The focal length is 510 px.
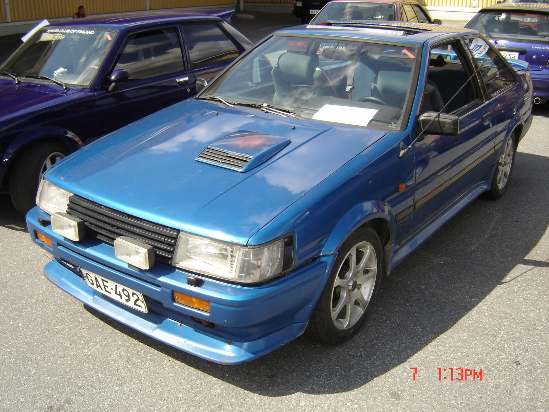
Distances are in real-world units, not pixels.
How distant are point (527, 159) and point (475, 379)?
13.7 ft

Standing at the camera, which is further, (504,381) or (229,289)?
(504,381)

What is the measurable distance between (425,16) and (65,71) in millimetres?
7527

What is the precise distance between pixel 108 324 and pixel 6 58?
9878 millimetres

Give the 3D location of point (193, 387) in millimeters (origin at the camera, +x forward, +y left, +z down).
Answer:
(2559, 405, 911)

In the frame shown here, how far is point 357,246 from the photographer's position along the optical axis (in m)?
2.77

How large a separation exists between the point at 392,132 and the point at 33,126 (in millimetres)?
2946

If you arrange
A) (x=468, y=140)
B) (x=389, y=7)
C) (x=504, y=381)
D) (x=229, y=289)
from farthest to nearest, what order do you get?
1. (x=389, y=7)
2. (x=468, y=140)
3. (x=504, y=381)
4. (x=229, y=289)

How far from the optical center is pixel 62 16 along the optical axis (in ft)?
52.8

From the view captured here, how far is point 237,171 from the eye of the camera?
2678 mm

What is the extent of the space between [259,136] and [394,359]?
58.0 inches

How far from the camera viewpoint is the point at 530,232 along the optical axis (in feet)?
14.2

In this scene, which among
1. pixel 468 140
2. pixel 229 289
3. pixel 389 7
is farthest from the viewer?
pixel 389 7

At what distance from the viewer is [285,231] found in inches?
90.4

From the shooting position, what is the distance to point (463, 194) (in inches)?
159

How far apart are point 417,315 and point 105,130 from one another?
3243 mm

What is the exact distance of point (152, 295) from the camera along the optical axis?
239 cm

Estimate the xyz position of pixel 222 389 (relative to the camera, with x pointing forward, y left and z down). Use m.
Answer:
(2.55, 0.26, 0.92)

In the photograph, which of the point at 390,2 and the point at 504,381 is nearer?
the point at 504,381

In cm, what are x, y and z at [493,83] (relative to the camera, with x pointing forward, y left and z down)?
(427, -183, -103)

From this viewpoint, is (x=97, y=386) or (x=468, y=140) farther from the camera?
(x=468, y=140)

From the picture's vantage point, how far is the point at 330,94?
339 cm

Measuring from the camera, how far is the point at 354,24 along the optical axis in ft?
12.9
